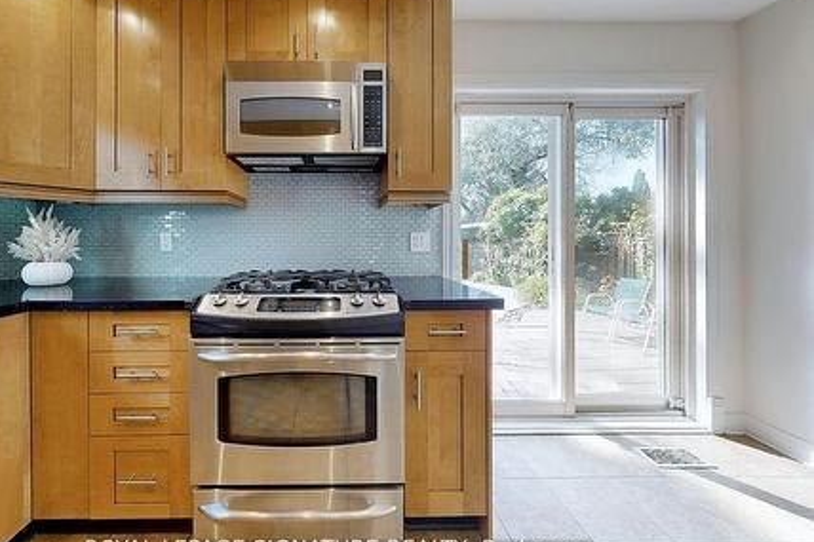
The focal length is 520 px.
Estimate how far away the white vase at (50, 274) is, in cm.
229.7
